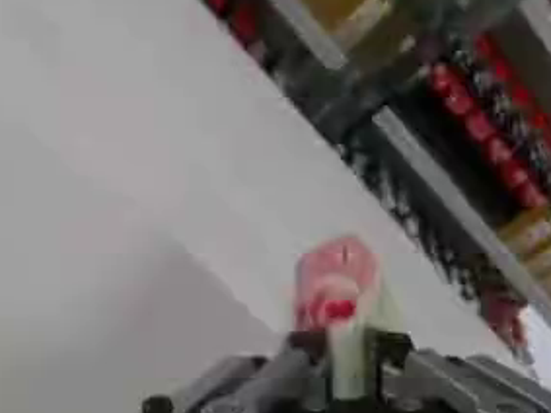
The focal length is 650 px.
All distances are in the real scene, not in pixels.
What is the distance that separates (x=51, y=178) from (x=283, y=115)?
29.1 centimetres

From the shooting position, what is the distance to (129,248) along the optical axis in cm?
25.7

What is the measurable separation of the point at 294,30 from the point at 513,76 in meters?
0.462

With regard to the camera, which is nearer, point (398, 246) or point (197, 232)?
point (197, 232)

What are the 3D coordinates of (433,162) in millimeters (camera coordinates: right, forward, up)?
(326, 1306, 91)

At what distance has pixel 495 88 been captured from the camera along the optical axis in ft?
4.234

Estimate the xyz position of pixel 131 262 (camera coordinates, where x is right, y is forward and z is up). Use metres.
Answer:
(-0.055, 0.253, -0.021)

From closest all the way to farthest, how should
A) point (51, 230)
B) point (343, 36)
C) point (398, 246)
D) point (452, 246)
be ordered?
point (51, 230) < point (398, 246) < point (343, 36) < point (452, 246)

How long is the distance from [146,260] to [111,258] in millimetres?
20

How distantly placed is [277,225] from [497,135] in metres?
1.061

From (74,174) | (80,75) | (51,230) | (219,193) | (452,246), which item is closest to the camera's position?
(51,230)

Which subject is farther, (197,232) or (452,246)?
(452,246)

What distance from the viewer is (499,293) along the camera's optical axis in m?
1.642

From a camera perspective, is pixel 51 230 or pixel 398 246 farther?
pixel 398 246

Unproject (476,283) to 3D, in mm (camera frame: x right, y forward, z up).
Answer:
(509, 1608, -194)

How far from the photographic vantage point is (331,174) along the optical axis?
20.90 inches

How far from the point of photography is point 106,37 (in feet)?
1.126

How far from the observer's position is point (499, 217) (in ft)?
4.716

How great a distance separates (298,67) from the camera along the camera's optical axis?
1.425m

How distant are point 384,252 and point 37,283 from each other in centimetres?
35.6

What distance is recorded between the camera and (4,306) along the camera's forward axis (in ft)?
0.636

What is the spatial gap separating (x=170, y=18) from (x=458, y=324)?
1.186ft

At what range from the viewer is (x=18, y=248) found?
0.210 m
